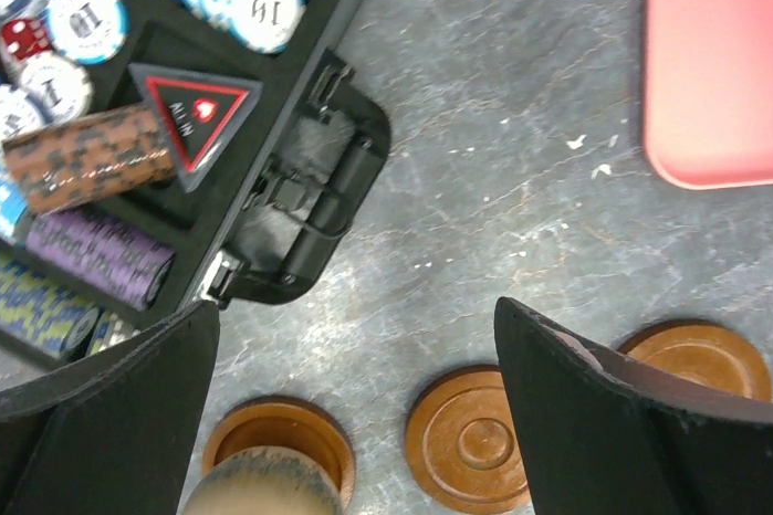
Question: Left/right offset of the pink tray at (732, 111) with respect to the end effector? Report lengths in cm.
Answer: Right: 23 centimeters

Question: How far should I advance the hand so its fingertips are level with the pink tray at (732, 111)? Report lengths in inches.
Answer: 6 inches

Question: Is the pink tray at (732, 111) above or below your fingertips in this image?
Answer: Above

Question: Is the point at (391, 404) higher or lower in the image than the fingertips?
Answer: Lower

